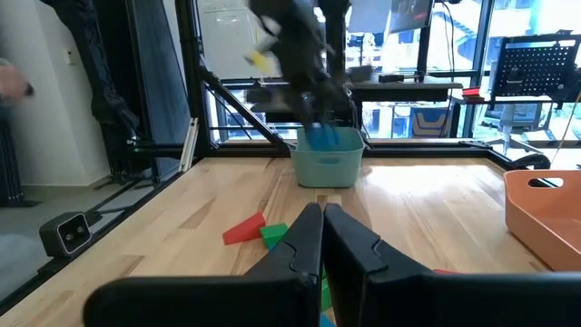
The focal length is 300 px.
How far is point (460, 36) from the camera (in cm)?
341.8
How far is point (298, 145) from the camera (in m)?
0.694
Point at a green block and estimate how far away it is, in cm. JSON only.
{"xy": [273, 232], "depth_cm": 40.9}
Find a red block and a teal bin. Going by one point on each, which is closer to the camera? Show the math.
Red block: at (245, 232), depth ≈ 42.6 cm
Teal bin: at (325, 168), depth ≈ 56.4 cm
Depths: 42.6 < 56.4
Answer: red block
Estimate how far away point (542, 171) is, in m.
0.432
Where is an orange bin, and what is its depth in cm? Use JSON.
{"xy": [543, 208], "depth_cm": 43.3}
